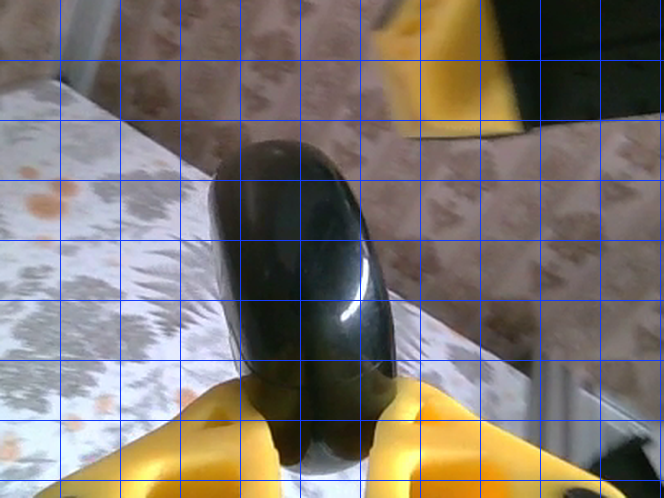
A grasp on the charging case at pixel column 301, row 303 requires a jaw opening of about 2.1 centimeters.
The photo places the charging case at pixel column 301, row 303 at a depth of 7.4 centimeters.
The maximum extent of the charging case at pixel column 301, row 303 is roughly 4.5 centimeters.
